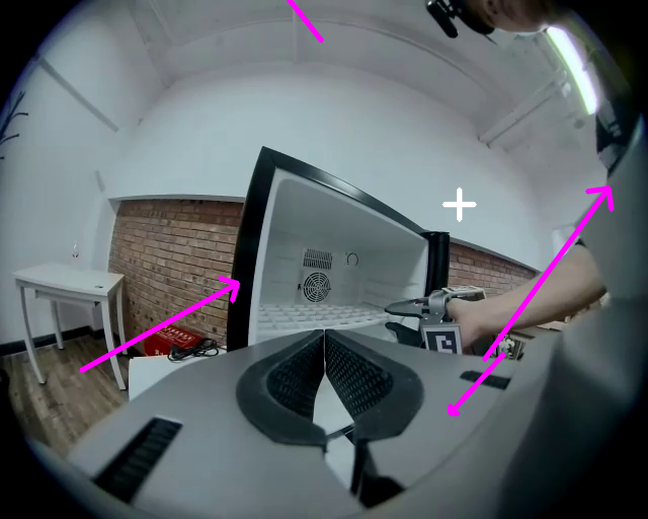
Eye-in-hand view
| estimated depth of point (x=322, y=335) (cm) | 10 |
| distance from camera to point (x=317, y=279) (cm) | 40 |
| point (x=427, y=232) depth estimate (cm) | 33 |
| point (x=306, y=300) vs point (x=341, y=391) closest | point (x=341, y=391) |
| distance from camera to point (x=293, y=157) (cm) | 16 |
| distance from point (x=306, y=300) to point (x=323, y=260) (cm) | 12 |
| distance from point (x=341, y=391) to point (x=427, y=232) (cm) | 38 |
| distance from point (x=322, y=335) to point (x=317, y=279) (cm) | 30 |
